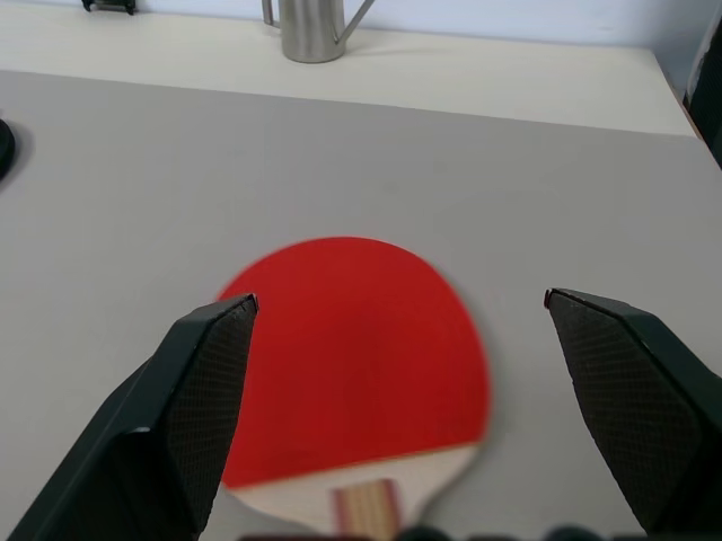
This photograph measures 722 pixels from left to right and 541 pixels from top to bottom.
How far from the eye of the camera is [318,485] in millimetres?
195

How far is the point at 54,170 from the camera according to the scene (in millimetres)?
352

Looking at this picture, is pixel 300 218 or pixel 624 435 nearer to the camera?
pixel 624 435

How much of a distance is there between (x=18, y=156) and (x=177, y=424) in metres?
0.410

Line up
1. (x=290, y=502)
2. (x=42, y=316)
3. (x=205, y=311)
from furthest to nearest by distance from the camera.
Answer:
1. (x=42, y=316)
2. (x=290, y=502)
3. (x=205, y=311)

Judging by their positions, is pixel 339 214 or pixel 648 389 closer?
pixel 648 389

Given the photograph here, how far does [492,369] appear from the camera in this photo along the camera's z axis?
0.229 meters

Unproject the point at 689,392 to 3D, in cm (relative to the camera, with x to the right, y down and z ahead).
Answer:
(4.7, 1.7, 6.2)

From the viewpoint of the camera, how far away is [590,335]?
0.283 ft

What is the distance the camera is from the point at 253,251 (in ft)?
0.967

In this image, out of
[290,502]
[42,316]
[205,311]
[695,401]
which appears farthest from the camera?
[42,316]

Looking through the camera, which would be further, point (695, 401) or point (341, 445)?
point (341, 445)

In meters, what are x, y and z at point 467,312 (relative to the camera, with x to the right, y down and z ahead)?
(0.064, 0.024, 0.256)

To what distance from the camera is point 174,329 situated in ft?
0.252

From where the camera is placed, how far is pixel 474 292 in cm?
26.7

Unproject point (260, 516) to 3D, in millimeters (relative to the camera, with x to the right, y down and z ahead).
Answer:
(-41, 105, 188)

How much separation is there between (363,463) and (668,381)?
0.520ft

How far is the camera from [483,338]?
0.243 m

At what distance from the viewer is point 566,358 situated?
0.097 m

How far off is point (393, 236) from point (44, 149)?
1.002 feet

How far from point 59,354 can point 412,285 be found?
20.3 cm

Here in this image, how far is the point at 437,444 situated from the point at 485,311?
86mm

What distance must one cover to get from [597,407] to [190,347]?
0.075 metres
